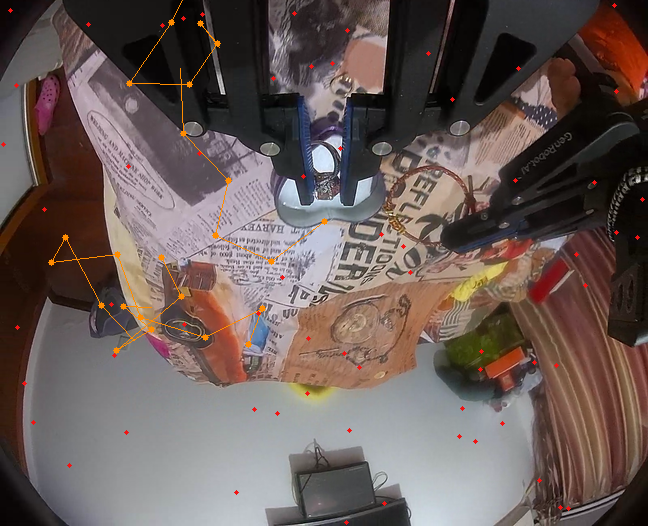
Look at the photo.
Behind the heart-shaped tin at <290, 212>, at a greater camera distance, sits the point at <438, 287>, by fourteen inches.
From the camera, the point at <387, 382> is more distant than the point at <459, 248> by fifty-one inches.
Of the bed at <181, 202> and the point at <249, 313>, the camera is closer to the bed at <181, 202>.
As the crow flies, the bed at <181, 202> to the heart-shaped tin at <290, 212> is four inches.
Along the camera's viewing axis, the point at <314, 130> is seven inches out.
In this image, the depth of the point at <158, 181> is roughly seven inches.
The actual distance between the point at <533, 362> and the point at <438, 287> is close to fifty-nine inches.
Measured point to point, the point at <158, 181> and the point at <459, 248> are ten inches apart.
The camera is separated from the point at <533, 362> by forty-nine inches.
